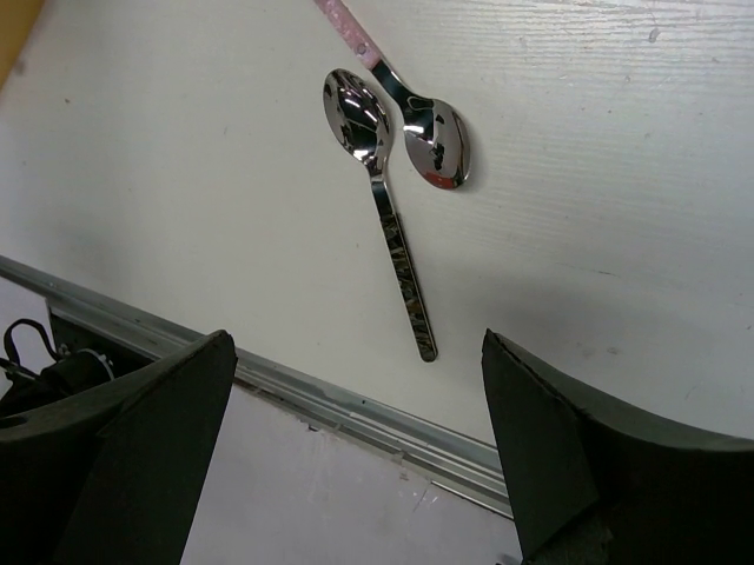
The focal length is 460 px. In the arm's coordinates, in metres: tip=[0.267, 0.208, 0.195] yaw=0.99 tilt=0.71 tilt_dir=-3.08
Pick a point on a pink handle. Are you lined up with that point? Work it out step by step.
Pink handle: pixel (349, 32)
Going straight down, the gripper lands at: (493, 233)
Error right in the picture ~ -0.099 m
Error up in the picture ~ 0.123 m
Picture right, in the arm's axes = (cos(yaw), sin(yaw)) = (cos(0.99), sin(0.99)) = (0.549, 0.836)
Picture up, in the arm's axes = (-sin(yaw), cos(yaw)) = (-0.836, 0.549)
Move = error right * picture right + error up * picture up = -0.099 * (0.549, 0.836) + 0.123 * (-0.836, 0.549) = (-0.157, -0.015) m
Goal = tip + move = (0.267, 0.208) + (-0.157, -0.015) = (0.110, 0.193) m
Distance to move = sqrt((-0.157)**2 + (-0.015)**2) = 0.158 m
Lined up (within 0.02 m)? 0.158 >= 0.02, so no
